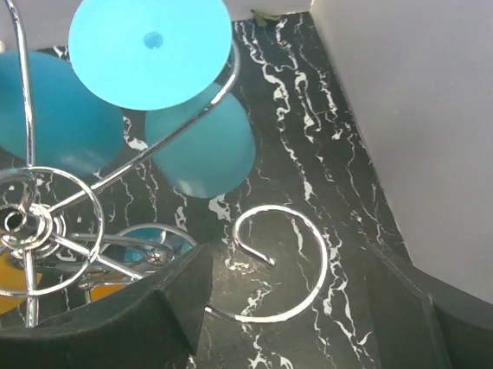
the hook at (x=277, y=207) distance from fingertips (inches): 14.3
